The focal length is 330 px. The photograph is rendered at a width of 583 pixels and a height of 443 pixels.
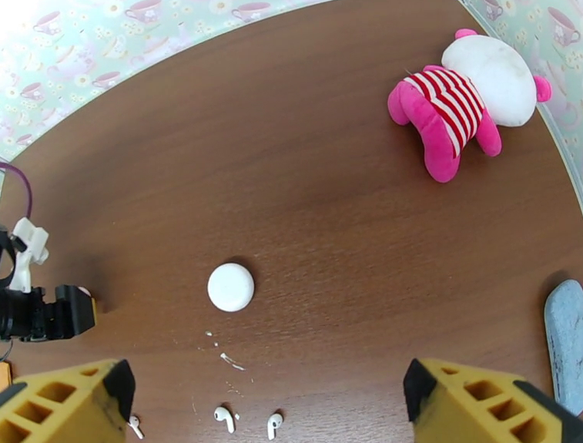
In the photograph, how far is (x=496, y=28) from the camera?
39.7 centimetres

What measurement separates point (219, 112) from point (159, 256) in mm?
208

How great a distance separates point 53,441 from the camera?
0.04m

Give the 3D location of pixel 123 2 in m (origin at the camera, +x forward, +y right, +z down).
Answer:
(0.387, -0.276, -0.370)

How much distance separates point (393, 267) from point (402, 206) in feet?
0.21

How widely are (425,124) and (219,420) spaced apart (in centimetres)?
36.5

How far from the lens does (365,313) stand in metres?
0.30

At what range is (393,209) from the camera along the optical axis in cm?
32.1

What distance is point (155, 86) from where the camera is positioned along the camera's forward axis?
1.558 ft

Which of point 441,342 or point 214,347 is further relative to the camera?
point 214,347

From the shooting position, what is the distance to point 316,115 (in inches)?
14.85

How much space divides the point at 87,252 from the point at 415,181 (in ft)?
1.48

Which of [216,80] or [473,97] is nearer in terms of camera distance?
[473,97]

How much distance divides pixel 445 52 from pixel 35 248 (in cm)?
54.1

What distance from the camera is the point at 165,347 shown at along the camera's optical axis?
336 mm

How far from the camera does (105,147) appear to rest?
0.47 m

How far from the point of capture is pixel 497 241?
11.11 inches

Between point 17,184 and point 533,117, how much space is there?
3.271ft

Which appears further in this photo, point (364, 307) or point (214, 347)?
point (214, 347)

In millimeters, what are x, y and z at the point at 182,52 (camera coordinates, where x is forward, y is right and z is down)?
(488, -188, -298)

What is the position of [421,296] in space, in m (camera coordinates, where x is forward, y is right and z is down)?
(0.289, 0.126, 0.072)
